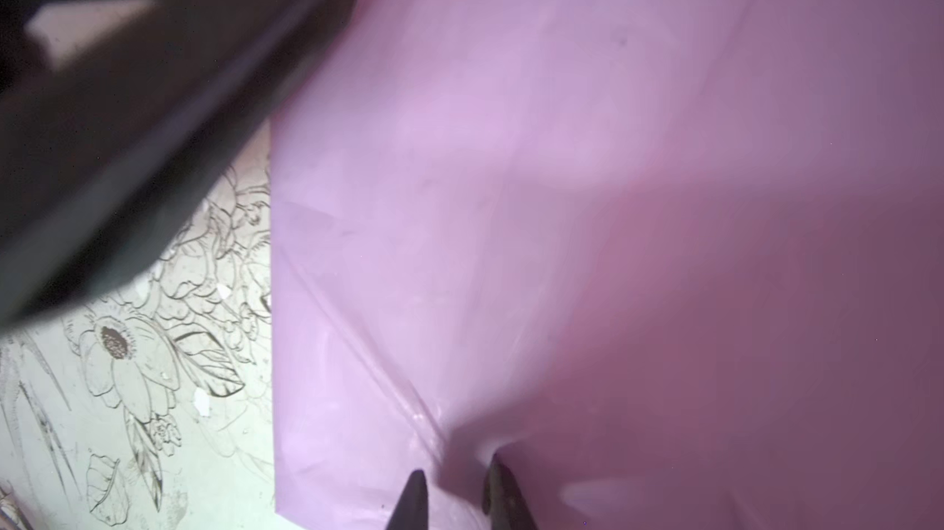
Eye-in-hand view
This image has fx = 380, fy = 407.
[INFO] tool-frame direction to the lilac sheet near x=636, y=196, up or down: up
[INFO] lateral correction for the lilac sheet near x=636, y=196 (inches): 1.5 to the right
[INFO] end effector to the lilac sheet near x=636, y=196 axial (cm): 1.5
